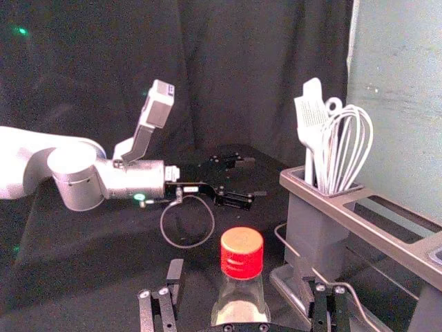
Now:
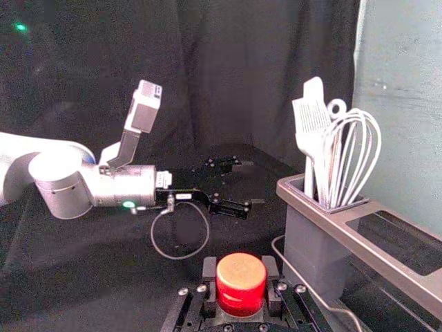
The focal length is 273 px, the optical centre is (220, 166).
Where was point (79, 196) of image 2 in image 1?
[93, 188]
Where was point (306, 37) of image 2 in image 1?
[301, 42]
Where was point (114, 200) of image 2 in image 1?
[126, 193]
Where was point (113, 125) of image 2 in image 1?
[116, 126]
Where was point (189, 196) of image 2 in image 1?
[196, 189]
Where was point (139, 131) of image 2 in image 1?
[153, 127]
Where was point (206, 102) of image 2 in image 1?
[206, 104]
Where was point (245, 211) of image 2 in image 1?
[249, 203]
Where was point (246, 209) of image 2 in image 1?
[249, 200]
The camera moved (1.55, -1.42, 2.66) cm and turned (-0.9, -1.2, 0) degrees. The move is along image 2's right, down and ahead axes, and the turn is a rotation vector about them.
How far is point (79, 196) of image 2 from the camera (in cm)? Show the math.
Match in image 1: (93, 188)
Lens distortion: small
With the camera's turn undone = (93, 188) rotated by (0.9, 1.2, 0) degrees = (100, 184)
Shift in x = 100 - 79 = 21 px
Pixels from centre = 100 - 220 = -120 px
Depth = (focal length · move right - pixels from centre · move ahead) / shift = (273 · 1.55 - (-120) · 2.66) / 21 = (423.15 - (-319.2)) / 21 = 742.35 / 21 = 35.4 cm
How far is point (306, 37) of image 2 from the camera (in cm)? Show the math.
Match in image 1: (301, 42)
Lens distortion: small
With the camera's turn undone = (301, 42) rotated by (0.9, 1.2, 0) degrees = (308, 36)
Shift in x = 308 - 306 = 2 px, too small to triangulate
Estimated depth ≈ 76.6 cm
